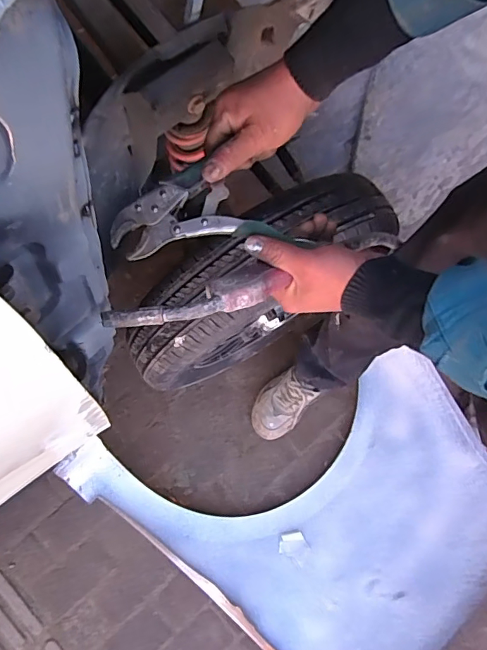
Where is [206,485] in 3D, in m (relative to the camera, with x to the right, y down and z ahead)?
(-0.099, 0.390, 1.083)

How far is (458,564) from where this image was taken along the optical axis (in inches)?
41.64

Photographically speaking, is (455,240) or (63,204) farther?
(455,240)

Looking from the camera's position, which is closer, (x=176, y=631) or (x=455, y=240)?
(x=455, y=240)

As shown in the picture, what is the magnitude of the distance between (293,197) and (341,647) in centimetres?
93.9

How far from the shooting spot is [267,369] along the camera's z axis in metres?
1.18

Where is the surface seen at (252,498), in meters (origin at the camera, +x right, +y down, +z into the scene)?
(0.008, 0.419, 1.093)

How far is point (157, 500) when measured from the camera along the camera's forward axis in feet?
3.33

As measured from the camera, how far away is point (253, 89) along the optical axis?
0.50 m

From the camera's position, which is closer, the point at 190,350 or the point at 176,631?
the point at 190,350

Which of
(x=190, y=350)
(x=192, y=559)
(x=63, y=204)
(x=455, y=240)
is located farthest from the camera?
(x=192, y=559)

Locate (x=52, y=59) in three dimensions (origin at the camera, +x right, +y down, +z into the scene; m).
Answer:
(-0.099, -0.131, 0.242)

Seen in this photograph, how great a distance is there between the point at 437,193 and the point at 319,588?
979 mm

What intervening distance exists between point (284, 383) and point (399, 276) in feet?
2.12

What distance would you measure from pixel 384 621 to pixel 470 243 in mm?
833

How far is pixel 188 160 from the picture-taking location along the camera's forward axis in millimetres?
727

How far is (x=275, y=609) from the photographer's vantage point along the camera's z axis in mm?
1025

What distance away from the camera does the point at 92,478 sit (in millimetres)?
959

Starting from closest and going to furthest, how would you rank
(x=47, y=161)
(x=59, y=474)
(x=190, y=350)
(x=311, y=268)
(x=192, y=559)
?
(x=47, y=161)
(x=311, y=268)
(x=190, y=350)
(x=59, y=474)
(x=192, y=559)

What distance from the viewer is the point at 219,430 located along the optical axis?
113.0 cm

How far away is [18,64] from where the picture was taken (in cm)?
22.6

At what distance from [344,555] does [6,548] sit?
30.51 inches

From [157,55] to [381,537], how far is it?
3.420 ft
